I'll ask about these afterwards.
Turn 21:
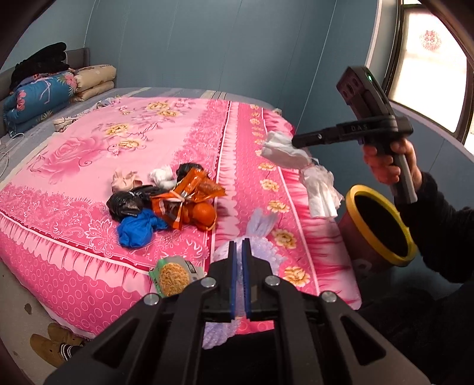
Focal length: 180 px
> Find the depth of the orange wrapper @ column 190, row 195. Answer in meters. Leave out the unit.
0.298
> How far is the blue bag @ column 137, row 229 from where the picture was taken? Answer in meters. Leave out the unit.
0.247
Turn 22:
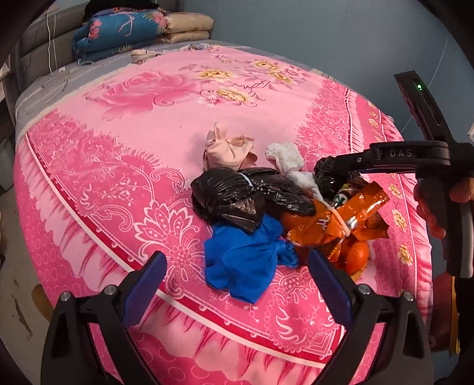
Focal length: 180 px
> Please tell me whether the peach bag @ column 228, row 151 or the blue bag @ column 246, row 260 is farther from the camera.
peach bag
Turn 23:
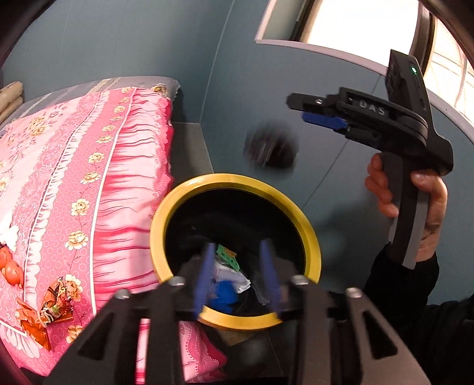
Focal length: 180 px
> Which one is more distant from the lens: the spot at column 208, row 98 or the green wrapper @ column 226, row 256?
spot at column 208, row 98
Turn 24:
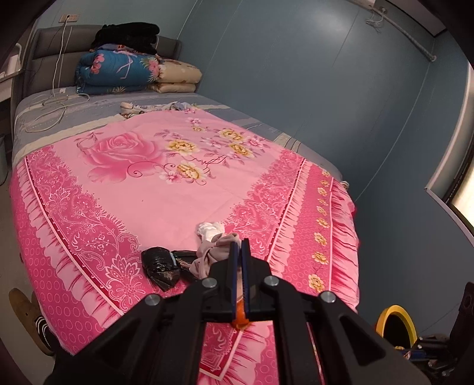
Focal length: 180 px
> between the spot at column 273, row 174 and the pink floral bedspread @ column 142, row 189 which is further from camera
spot at column 273, row 174
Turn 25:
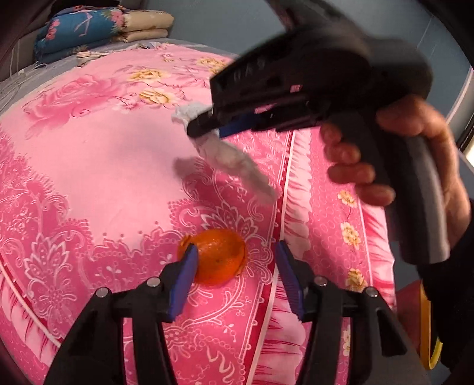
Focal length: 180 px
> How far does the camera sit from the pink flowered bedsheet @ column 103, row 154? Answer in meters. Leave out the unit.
0.191
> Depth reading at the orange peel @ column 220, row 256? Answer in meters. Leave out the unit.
0.141
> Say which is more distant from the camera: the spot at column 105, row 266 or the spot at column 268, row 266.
spot at column 268, row 266
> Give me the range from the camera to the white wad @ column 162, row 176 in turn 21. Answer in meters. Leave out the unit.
0.381
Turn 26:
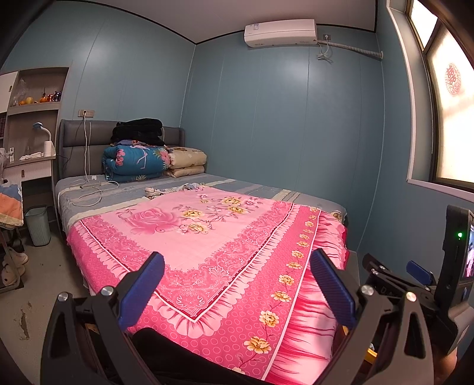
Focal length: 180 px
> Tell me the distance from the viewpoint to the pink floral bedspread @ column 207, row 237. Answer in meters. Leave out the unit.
0.741
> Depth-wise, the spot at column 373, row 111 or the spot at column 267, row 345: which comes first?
spot at column 267, row 345
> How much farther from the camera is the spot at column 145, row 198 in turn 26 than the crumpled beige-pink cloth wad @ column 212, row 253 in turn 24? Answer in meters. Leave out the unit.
0.953
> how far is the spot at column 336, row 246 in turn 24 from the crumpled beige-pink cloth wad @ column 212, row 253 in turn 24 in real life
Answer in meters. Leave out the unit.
0.506
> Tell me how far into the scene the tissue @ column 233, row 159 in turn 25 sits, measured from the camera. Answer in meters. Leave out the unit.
0.145
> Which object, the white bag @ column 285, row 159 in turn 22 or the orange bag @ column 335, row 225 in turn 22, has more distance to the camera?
white bag
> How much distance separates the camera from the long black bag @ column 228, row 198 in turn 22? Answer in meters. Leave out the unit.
0.160
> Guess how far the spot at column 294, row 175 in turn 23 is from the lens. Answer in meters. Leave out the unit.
0.492
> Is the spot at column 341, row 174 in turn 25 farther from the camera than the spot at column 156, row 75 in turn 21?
no
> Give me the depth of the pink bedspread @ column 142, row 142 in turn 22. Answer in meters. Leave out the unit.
0.234
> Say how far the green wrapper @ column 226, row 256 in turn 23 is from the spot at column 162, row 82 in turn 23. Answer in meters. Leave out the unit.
1.307
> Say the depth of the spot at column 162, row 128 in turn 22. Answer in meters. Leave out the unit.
0.263
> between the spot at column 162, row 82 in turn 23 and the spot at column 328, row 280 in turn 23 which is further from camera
spot at column 162, row 82 in turn 23
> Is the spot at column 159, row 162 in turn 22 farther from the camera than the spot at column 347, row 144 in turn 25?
yes
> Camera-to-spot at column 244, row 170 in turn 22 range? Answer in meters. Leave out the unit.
0.189
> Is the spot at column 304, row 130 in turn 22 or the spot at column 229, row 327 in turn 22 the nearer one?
spot at column 229, row 327 in turn 22
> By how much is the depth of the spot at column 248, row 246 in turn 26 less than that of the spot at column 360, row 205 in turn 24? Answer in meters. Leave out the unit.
0.727
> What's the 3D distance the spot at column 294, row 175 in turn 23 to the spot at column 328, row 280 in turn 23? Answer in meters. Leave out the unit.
0.296
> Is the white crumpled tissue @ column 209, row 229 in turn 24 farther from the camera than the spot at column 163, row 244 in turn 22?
yes
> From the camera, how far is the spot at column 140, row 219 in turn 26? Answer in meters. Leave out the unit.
0.788
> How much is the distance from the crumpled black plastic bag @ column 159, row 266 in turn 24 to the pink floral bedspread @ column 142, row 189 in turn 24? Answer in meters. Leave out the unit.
0.232
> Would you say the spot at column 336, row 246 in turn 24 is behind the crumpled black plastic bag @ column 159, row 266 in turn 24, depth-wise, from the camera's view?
yes
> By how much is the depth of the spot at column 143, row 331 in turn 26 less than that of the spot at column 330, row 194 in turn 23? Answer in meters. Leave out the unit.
0.114
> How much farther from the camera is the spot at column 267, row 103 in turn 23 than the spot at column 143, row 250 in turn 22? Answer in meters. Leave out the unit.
0.447
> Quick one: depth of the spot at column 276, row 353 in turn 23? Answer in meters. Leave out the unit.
0.540
